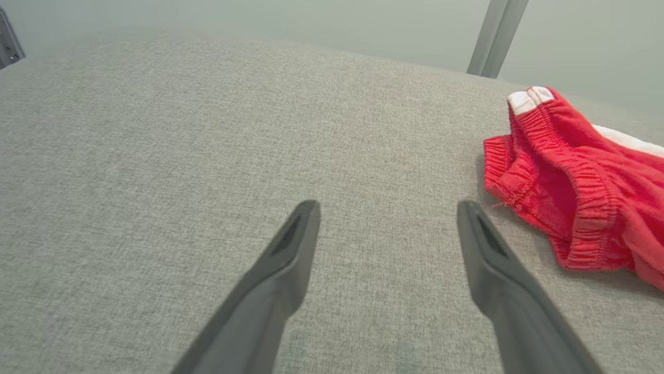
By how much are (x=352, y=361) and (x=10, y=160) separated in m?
0.229

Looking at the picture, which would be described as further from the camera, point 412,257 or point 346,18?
point 346,18

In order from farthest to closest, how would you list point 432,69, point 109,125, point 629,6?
point 629,6 > point 432,69 > point 109,125

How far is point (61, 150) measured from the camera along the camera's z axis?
0.225 meters

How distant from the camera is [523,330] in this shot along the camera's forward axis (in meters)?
0.063

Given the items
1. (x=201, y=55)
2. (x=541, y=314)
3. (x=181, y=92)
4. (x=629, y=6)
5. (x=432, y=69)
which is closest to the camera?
(x=541, y=314)

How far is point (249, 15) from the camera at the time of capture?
0.682m

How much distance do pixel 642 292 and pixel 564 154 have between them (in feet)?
0.288

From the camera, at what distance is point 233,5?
2.211 feet

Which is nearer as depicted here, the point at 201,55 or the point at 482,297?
the point at 482,297

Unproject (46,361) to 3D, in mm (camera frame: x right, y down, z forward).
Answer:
(-109, 67, 139)

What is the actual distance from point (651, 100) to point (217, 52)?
84.8 centimetres

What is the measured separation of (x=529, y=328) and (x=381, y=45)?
27.03 inches

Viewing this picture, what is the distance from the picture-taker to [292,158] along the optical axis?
22.5 cm

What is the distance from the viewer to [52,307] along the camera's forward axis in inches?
6.05

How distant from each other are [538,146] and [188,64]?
290mm

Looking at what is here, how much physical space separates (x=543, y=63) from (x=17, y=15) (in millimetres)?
1094

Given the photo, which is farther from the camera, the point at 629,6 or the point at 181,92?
the point at 629,6

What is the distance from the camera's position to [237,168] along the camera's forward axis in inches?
8.55

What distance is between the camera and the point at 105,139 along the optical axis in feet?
0.764

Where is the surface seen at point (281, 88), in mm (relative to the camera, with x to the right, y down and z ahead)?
(-41, -83, 294)

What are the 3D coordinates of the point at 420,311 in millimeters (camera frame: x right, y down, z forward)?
(42, 58, 155)

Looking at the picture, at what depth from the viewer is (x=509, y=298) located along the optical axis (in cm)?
6.9
